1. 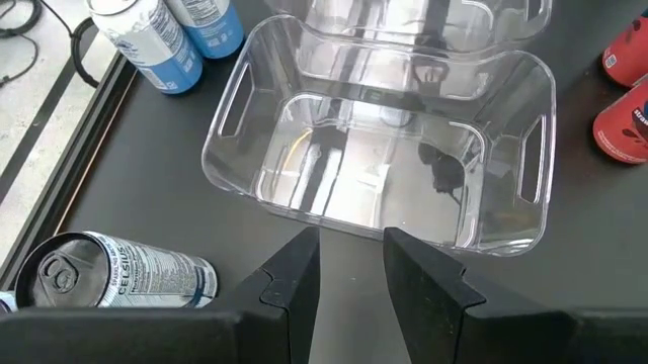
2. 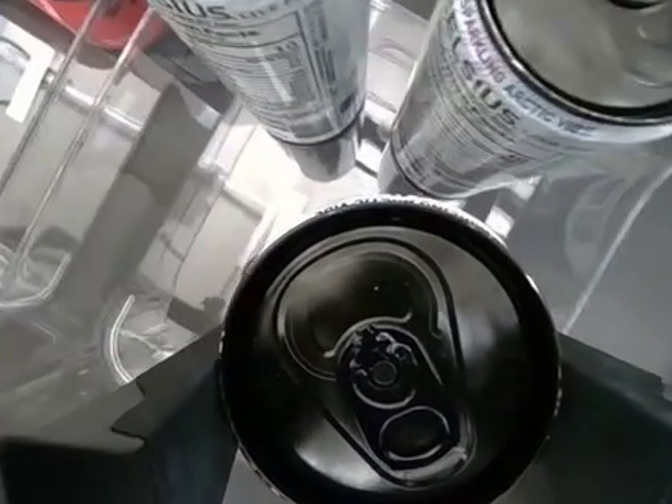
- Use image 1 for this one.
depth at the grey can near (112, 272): 18.3 centimeters.
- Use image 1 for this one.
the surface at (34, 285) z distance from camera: 18.2 centimeters.
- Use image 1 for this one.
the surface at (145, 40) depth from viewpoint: 31.5 centimeters.
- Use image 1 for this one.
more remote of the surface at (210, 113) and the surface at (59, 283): The surface at (210, 113).
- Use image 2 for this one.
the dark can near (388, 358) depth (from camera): 8.5 centimeters.
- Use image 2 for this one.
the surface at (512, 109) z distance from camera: 9.0 centimeters.
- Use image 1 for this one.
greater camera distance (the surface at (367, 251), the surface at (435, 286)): The surface at (367, 251).
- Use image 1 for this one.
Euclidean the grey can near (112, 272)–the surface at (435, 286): 18.6 centimeters.
